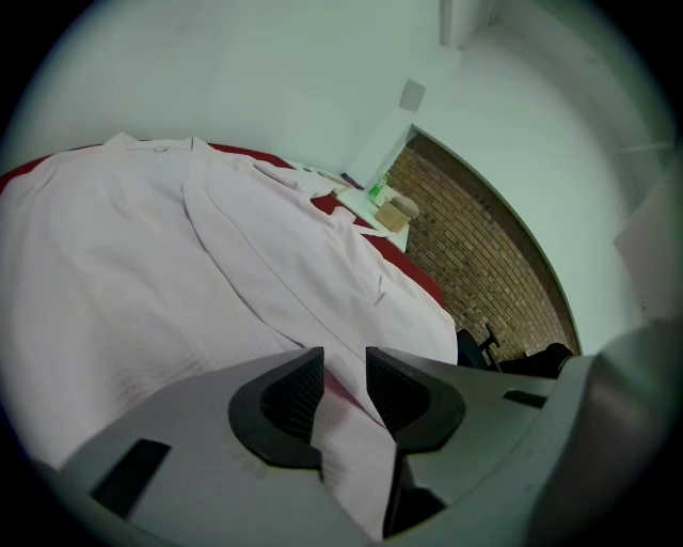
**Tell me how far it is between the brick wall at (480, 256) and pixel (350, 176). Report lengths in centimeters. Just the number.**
128.3

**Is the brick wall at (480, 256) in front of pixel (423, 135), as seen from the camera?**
No

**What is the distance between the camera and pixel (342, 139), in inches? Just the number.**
29.9

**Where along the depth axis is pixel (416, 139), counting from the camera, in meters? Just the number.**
1.053

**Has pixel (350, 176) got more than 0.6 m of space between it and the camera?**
Yes

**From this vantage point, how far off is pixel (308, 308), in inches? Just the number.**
5.6

